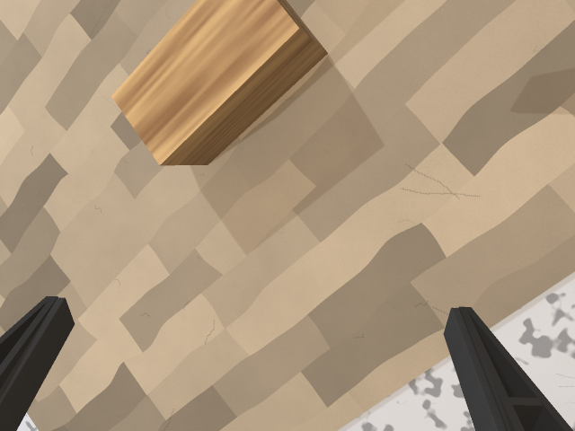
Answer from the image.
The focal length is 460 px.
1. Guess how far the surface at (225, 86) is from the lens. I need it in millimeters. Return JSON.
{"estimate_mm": 188}
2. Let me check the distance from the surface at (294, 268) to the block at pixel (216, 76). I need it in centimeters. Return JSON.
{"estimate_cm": 10.0}
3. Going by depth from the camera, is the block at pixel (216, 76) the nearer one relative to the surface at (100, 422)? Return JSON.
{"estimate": true}
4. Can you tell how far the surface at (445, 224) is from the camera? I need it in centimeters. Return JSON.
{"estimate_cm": 20.5}
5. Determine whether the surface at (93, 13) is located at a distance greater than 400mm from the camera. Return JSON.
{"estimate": false}
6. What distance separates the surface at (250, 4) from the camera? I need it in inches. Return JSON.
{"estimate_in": 7.1}
